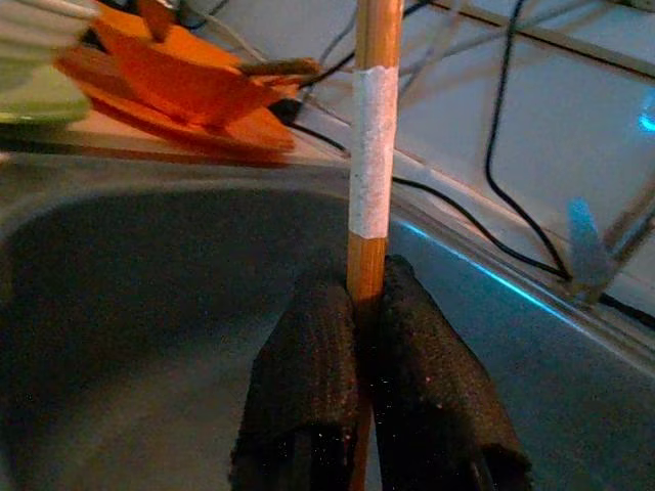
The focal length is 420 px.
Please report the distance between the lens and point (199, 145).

12.8 inches

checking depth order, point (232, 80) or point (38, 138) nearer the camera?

point (38, 138)

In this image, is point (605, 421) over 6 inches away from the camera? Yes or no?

yes

